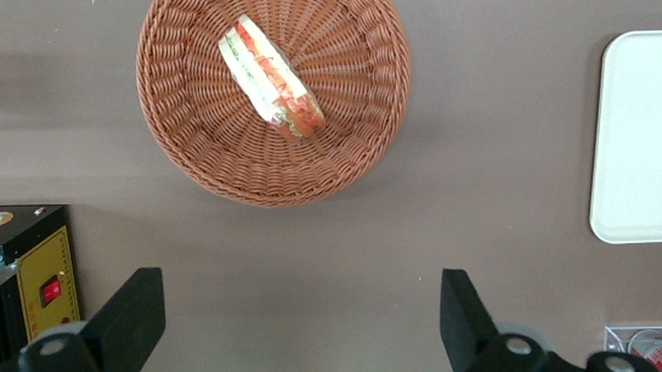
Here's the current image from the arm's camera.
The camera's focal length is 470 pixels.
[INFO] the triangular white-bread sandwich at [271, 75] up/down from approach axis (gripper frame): up: 5.0 centimeters
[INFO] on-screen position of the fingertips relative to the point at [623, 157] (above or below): below
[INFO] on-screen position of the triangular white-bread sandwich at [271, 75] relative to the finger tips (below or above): above
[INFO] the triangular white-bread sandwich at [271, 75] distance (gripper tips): 31.7 centimeters
